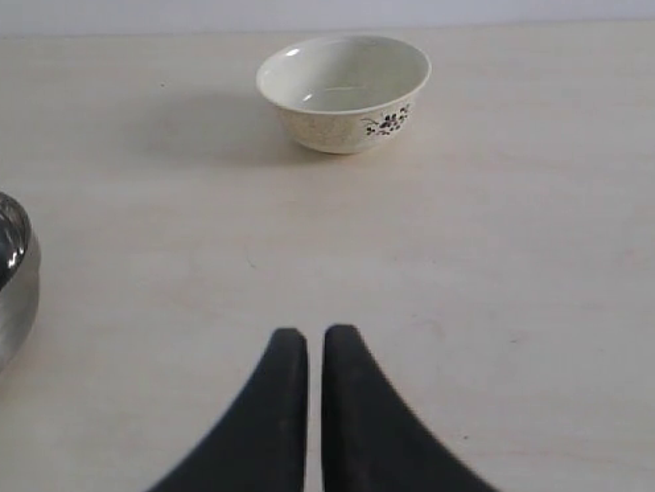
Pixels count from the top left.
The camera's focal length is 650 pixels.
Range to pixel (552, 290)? 36.2 centimeters.
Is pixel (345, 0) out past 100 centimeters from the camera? Nope.
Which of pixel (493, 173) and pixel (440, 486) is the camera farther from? Pixel (493, 173).
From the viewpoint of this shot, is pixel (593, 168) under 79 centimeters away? Yep.
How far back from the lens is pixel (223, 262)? 40.0 centimeters.
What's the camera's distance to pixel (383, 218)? 41.9 centimeters.
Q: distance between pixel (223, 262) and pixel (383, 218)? 10.5 centimeters.
